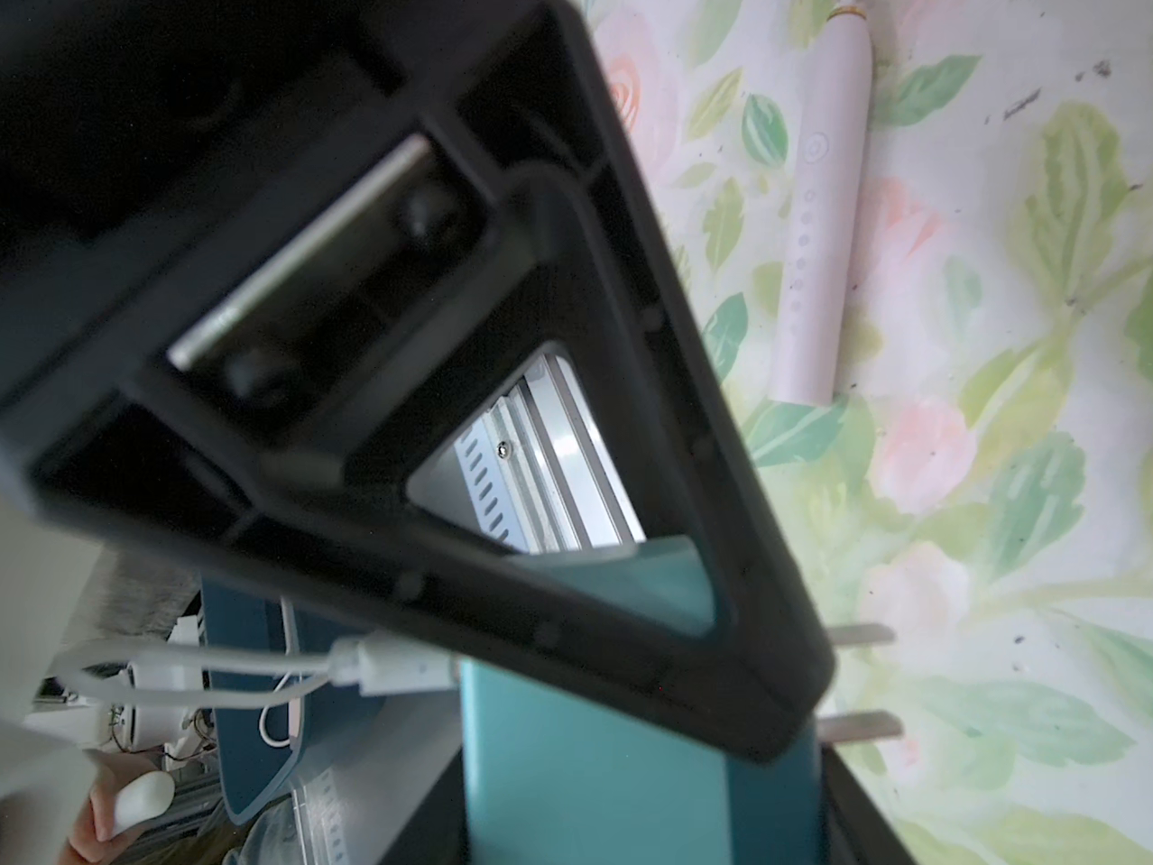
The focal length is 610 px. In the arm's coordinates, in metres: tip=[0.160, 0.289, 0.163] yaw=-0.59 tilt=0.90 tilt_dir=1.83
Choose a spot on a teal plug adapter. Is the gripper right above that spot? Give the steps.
Teal plug adapter: at (599, 783)
Where the gripper would land: (960, 603)
Error right in the picture: about 0.011 m (measured parallel to the ground, though from here the point appears left of the landing spot)
Error up in the picture: about 0.006 m (measured parallel to the ground, though from here the point appears below the landing spot)
Picture right, in the arm's axes = (cos(yaw), sin(yaw)) = (cos(-0.59), sin(-0.59)) = (0.831, -0.556)
Picture up, in the arm's axes = (-sin(yaw), cos(yaw)) = (0.556, 0.831)
Move = error right * picture right + error up * picture up = 0.011 * (0.831, -0.556) + 0.006 * (0.556, 0.831) = (0.012, -0.001) m
Goal = tip + move = (0.160, 0.289) + (0.012, -0.001) = (0.172, 0.288) m
Distance to move = sqrt(0.012^2 + (-0.001)^2) = 0.012 m
Lined up (within 0.02 m)? 0.012 < 0.02, so yes
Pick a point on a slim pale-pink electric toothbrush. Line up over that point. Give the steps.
Slim pale-pink electric toothbrush: at (820, 204)
Where the gripper would land: (960, 603)
Error right in the picture: about -0.037 m
Error up in the picture: about 0.133 m
Picture right, in the arm's axes = (cos(yaw), sin(yaw)) = (cos(-0.59), sin(-0.59)) = (0.831, -0.556)
Picture up, in the arm's axes = (-sin(yaw), cos(yaw)) = (0.556, 0.831)
Move = error right * picture right + error up * picture up = -0.037 * (0.831, -0.556) + 0.133 * (0.556, 0.831) = (0.043, 0.131) m
Goal = tip + move = (0.160, 0.289) + (0.043, 0.131) = (0.203, 0.420) m
Distance to move = sqrt(0.043^2 + 0.131^2) = 0.138 m
Lined up before moving (within 0.02 m)? 0.138 >= 0.02, so no
